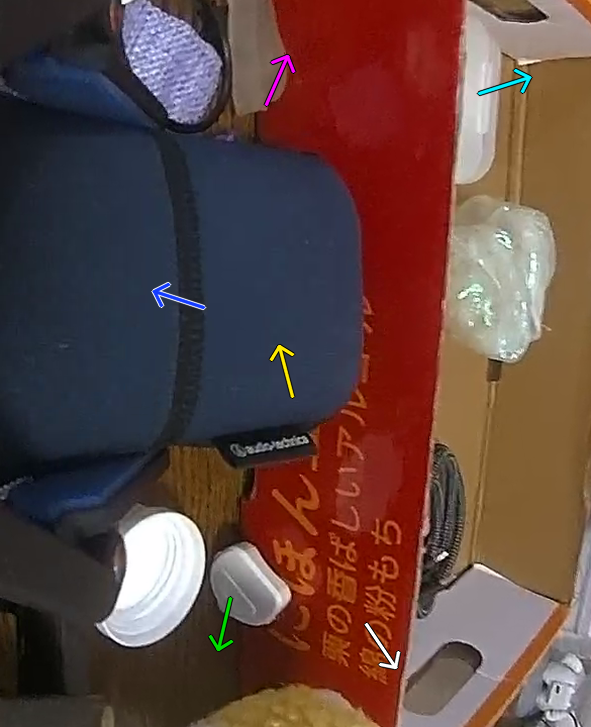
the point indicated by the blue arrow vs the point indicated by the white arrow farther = point indicated by the white arrow
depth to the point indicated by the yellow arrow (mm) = 147
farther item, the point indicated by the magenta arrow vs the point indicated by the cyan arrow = point indicated by the cyan arrow
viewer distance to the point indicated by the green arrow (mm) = 258
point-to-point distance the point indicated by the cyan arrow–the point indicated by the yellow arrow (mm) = 309
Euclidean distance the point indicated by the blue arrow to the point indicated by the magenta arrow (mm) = 119
